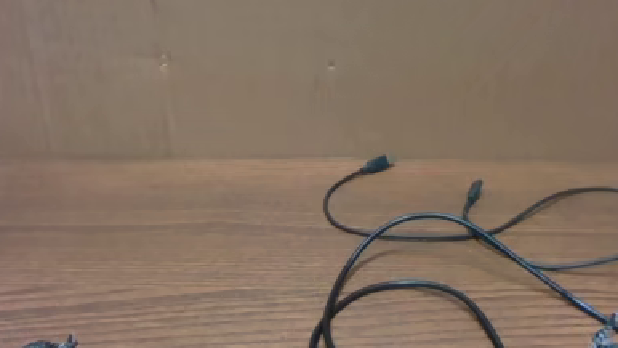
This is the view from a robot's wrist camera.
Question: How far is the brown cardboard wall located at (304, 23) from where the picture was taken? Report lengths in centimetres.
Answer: 57.3 cm.

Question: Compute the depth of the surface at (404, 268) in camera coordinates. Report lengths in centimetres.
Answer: 42.8 cm.

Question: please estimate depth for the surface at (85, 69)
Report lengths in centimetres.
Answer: 60.5 cm.

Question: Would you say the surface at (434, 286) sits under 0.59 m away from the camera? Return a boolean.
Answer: True

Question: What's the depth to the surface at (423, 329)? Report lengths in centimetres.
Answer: 36.3 cm.

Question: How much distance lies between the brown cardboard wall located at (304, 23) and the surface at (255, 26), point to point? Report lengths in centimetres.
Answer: 5.5 cm.

